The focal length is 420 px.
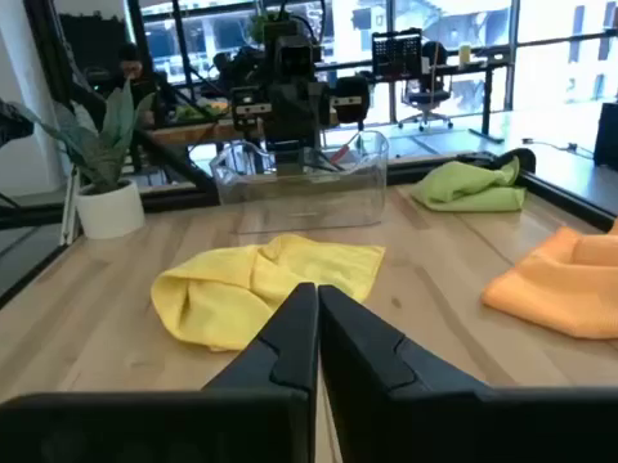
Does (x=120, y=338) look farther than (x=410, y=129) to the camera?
No

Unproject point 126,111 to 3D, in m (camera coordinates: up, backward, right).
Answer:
(0.184, -0.623, -0.279)

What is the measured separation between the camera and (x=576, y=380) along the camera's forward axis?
0.31 m

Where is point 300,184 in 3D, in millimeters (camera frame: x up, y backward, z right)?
(66, -587, -13)

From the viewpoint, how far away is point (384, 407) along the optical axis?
6.1cm

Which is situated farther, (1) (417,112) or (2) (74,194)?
(1) (417,112)

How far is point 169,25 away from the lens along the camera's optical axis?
3053 millimetres

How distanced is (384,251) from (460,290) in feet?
0.37

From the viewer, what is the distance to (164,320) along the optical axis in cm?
39.1

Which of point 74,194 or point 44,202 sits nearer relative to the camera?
point 74,194

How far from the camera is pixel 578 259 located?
1.410ft

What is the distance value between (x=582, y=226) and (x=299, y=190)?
0.36 meters

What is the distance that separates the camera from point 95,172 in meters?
0.63

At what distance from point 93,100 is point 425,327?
59.9 centimetres

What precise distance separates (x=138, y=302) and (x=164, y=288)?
0.205 ft

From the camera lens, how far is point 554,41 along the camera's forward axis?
3872mm

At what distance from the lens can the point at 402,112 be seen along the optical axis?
12.085 feet

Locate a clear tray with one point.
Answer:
(301, 171)
